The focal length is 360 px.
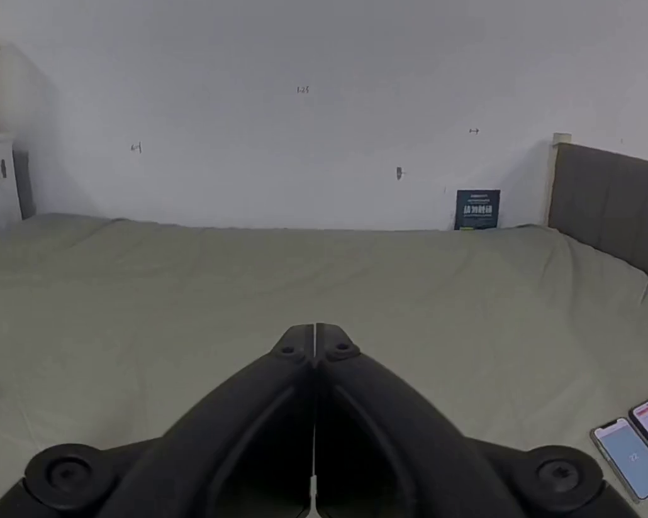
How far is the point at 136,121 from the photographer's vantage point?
114.8 cm

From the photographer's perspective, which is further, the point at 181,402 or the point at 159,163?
the point at 159,163

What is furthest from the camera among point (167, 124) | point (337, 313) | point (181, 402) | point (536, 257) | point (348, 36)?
point (167, 124)

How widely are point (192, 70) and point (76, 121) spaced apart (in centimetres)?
57.2

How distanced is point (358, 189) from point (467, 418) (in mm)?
911

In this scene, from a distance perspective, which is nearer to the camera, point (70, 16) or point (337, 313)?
point (337, 313)

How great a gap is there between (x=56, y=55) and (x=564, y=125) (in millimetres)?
2101

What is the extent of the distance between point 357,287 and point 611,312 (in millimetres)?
572

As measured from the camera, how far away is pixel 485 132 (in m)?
1.137

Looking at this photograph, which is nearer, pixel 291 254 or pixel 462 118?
pixel 291 254

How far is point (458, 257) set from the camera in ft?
3.090

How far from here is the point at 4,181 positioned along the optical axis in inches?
41.65

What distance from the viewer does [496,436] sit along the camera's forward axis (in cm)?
42.3

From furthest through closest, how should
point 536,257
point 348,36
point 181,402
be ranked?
1. point 348,36
2. point 536,257
3. point 181,402

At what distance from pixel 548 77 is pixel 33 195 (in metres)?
2.254

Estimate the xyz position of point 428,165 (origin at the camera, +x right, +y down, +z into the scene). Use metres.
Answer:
(0.372, -0.318, 1.191)

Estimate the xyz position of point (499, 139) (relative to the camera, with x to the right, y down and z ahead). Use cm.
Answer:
(64.3, -40.7, 114.4)

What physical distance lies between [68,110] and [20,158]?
0.400m

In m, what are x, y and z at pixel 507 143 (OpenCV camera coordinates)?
(0.679, -0.392, 1.148)

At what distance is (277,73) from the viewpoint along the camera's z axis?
1078mm

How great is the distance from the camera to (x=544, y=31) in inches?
38.08

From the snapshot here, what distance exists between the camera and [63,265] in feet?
2.653

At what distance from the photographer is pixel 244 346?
61.0 centimetres
